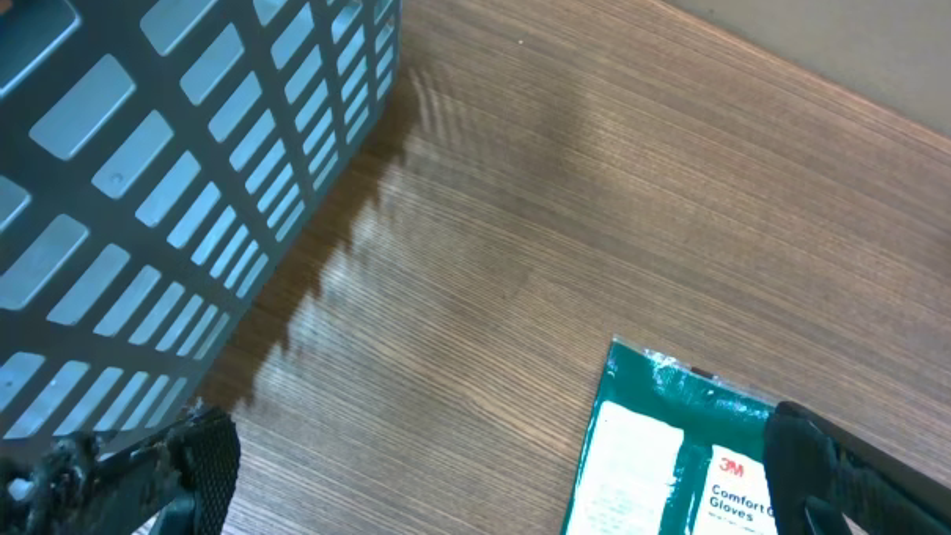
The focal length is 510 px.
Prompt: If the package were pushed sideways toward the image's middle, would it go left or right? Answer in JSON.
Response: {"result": "left"}

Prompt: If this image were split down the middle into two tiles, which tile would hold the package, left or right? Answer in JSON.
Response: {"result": "right"}

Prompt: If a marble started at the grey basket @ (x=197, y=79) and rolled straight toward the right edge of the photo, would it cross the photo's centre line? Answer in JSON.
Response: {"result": "yes"}

